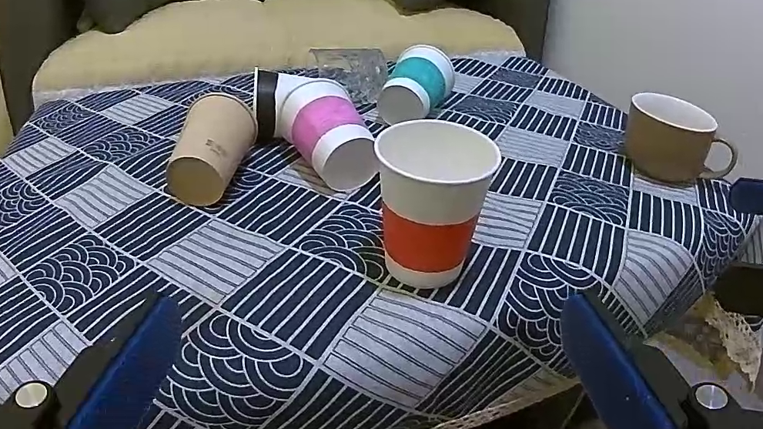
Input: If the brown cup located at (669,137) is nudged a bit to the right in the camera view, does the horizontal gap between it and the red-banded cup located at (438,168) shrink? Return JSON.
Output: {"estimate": "no"}
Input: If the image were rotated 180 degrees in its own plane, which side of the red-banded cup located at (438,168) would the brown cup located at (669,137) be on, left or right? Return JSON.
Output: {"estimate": "left"}
